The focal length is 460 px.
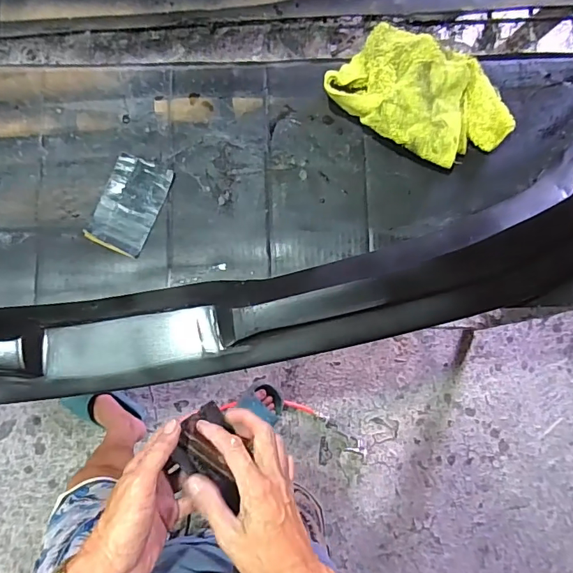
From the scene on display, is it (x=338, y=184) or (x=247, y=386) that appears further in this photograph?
(x=247, y=386)

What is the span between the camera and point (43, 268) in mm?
548

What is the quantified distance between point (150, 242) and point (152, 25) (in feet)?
0.93

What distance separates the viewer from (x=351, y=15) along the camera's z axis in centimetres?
60.2

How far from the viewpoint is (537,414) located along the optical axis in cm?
138.2

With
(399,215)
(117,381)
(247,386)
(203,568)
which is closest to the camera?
(203,568)

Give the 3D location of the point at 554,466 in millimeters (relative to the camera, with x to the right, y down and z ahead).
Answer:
(796, 536, 1377)

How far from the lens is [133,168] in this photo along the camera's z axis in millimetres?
565

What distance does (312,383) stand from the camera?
4.318 ft

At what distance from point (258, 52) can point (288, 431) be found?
3.239 feet

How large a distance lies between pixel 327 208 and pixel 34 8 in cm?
45.3

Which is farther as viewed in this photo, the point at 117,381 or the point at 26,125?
the point at 26,125

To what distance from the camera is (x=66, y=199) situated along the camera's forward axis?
22.06 inches

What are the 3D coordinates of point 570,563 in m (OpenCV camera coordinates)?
(0.820, 0.801, 1.338)

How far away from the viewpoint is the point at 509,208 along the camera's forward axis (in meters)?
0.54

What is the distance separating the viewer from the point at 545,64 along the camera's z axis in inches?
23.53

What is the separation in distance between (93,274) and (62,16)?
33.6cm

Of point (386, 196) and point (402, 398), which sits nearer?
point (386, 196)

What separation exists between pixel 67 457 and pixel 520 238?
1.23m

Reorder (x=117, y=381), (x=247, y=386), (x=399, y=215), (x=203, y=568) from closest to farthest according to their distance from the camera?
(x=203, y=568) → (x=117, y=381) → (x=399, y=215) → (x=247, y=386)

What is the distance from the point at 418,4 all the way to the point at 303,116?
0.21 m

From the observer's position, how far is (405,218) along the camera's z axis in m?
0.57

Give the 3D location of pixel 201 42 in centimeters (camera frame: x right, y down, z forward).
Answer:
(-11.1, -31.7, 60.1)
